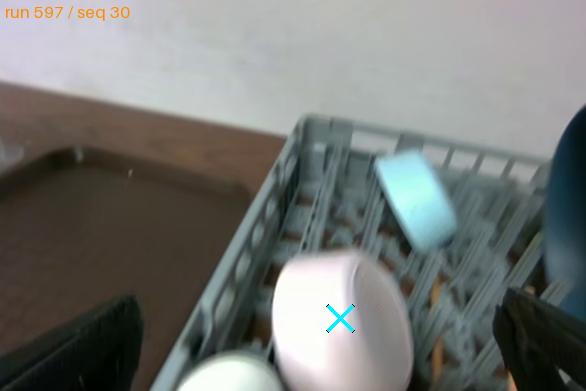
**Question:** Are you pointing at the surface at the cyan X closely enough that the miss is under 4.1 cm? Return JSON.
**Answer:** {"result": false}

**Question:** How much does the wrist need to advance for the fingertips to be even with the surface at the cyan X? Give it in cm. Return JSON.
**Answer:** {"result_cm": 9.3}

